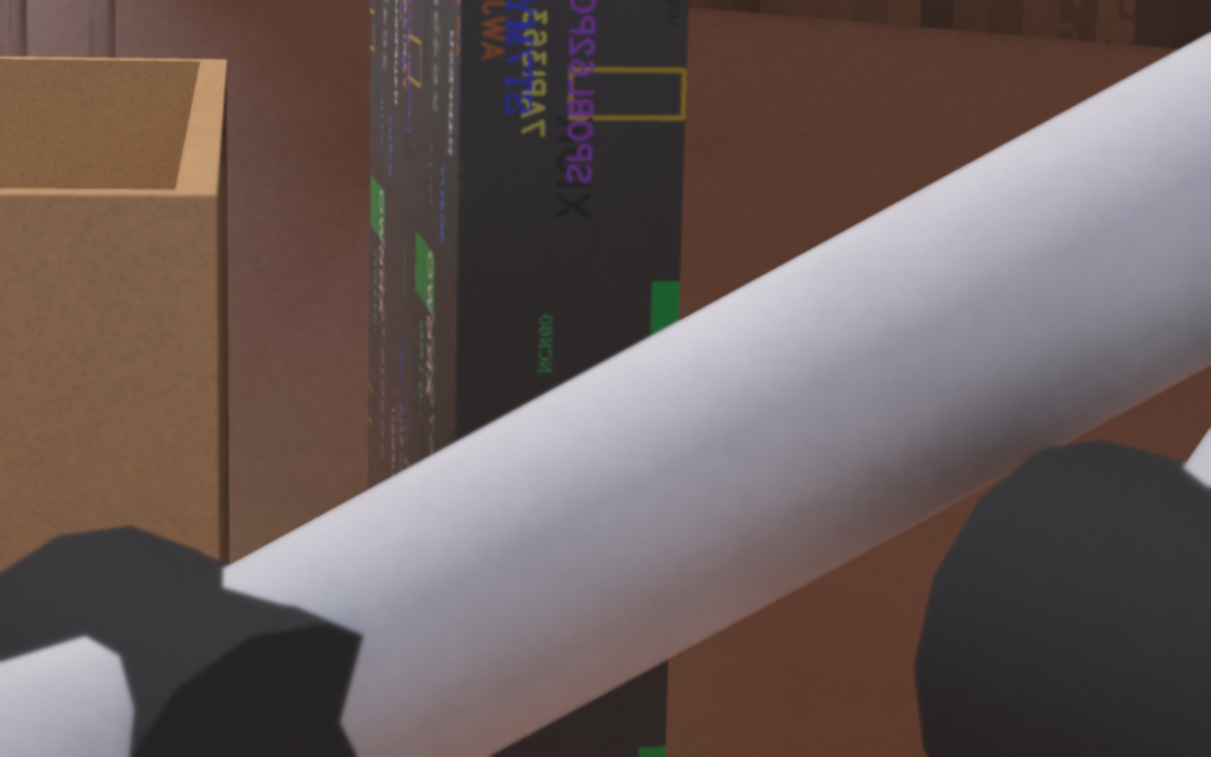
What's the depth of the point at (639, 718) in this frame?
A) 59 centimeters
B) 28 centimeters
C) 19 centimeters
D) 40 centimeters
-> A
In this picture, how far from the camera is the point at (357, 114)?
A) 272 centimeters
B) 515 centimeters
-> A
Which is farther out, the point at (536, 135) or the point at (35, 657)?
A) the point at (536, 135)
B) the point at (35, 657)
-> A
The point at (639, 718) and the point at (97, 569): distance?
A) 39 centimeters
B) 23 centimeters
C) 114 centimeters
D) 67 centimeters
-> B
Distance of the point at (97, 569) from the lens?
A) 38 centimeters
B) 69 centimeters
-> A
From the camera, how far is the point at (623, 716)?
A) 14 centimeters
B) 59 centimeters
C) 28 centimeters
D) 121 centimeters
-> B
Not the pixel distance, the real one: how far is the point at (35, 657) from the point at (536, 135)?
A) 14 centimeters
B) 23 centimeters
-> B
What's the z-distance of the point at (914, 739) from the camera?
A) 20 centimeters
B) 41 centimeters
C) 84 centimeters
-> C
